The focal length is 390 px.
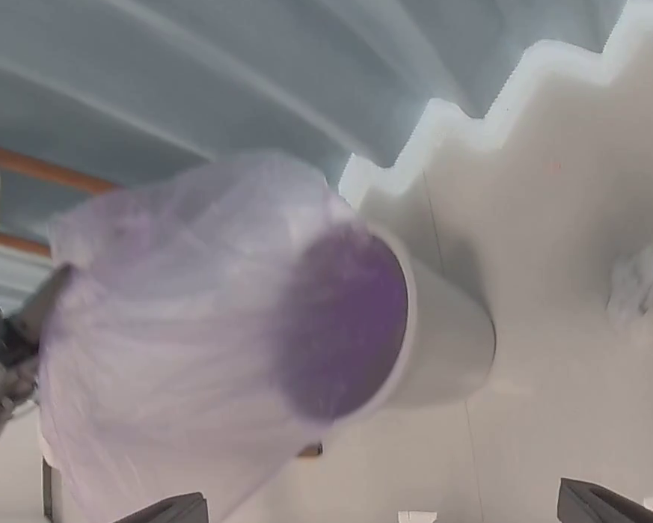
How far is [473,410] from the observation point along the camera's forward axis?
46.9 centimetres

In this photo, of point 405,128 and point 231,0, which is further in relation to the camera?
point 405,128

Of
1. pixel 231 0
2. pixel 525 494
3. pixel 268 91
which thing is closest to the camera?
pixel 525 494

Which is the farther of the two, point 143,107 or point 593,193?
point 143,107

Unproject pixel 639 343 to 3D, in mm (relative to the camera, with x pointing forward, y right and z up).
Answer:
(351, 362, -87)

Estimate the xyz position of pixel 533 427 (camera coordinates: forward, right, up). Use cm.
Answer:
(40.7, 25.5, -20.4)

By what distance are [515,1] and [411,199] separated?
0.352m

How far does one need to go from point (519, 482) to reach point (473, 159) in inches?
19.07

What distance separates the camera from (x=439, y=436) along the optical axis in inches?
19.27

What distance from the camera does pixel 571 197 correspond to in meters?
0.464

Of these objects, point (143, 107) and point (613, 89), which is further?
point (143, 107)

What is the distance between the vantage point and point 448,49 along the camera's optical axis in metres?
0.513

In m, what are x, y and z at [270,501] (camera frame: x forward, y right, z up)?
(0.677, -0.123, -0.466)

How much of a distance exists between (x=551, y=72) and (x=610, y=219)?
278 millimetres

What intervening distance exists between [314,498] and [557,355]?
0.474 metres

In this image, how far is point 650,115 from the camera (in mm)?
410

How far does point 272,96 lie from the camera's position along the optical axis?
1.913 ft

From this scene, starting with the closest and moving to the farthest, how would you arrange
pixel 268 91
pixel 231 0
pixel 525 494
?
1. pixel 525 494
2. pixel 231 0
3. pixel 268 91

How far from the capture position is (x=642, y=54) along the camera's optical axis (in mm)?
435

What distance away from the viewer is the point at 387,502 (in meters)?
0.508

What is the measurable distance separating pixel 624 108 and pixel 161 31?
642 mm

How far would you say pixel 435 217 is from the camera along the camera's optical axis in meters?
0.609

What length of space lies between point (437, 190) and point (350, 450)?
1.484 ft
